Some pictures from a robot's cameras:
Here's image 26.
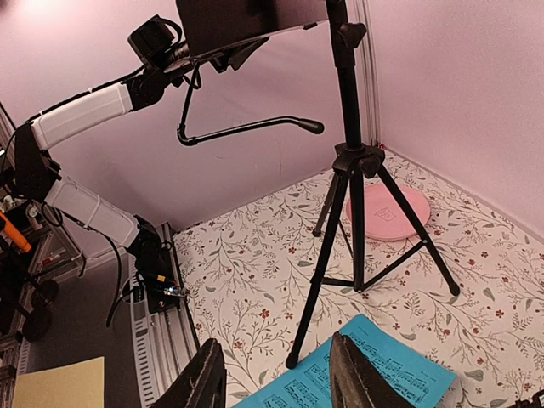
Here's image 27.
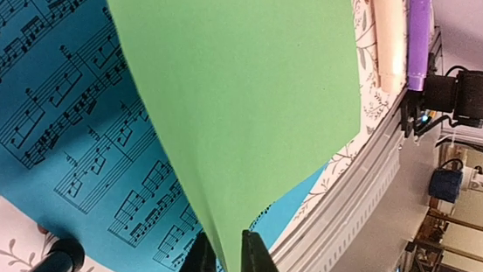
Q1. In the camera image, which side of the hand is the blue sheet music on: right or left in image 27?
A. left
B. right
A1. A

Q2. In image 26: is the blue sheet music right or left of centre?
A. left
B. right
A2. B

